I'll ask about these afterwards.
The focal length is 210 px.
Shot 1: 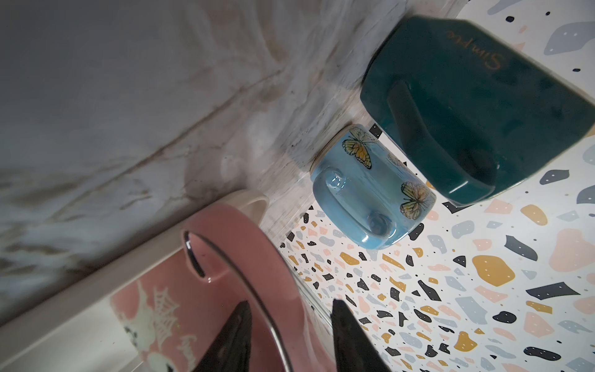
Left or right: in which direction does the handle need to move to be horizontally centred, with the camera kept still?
Left.

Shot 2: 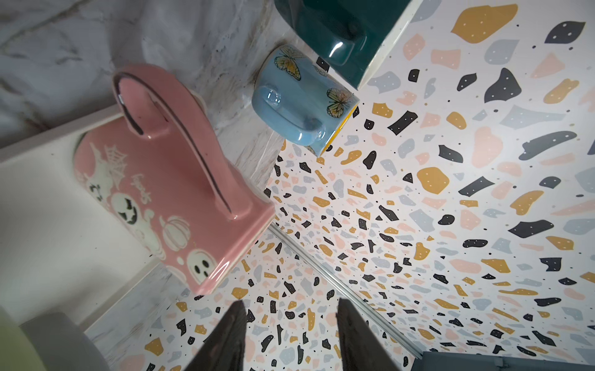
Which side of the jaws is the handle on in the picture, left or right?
Left.

